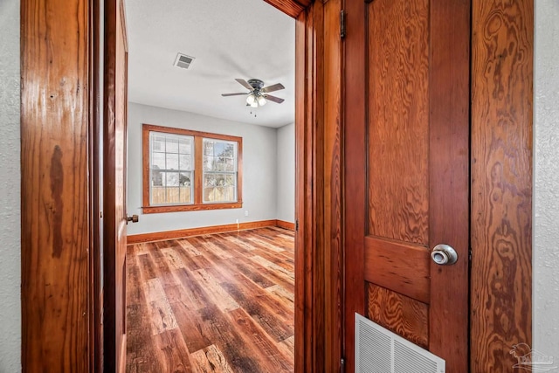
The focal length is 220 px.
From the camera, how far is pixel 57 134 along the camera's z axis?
0.54 m

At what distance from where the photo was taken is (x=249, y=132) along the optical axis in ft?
18.9

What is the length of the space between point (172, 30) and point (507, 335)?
3060mm

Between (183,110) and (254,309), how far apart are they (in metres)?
4.21

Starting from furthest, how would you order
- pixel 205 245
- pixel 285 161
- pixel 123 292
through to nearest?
1. pixel 285 161
2. pixel 205 245
3. pixel 123 292

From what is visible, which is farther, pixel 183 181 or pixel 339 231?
pixel 183 181

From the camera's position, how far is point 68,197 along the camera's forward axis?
554 millimetres

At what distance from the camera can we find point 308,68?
125 cm

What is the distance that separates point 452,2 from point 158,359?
2407 mm

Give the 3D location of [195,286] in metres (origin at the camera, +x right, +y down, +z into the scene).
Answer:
(-0.98, 1.16, 2.59)

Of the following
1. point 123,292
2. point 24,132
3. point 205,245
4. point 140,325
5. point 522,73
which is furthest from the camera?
point 205,245

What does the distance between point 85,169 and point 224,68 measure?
2823 millimetres

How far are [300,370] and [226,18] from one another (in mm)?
2798

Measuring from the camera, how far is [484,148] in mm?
690

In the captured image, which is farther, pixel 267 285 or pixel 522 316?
pixel 267 285

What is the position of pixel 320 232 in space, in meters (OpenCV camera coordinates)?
(0.22, 0.25, 1.22)

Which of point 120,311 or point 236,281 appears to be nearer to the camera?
point 120,311

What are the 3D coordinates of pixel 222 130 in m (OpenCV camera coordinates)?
(-1.36, -1.33, 5.31)

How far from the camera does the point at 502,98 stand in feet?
2.15

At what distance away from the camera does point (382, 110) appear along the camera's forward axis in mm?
967

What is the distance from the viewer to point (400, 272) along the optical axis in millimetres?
899

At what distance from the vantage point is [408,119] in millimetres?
883

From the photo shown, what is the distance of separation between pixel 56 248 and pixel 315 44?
136cm
